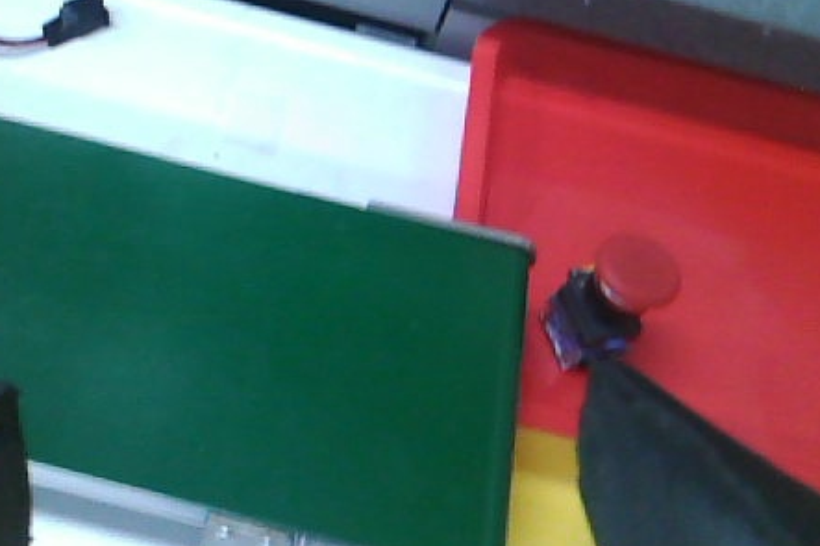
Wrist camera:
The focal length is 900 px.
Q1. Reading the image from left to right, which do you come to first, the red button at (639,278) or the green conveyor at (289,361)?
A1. the green conveyor

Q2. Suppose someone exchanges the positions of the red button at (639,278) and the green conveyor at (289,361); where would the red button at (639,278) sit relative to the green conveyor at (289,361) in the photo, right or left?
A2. left

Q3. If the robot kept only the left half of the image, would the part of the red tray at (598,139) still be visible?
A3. no

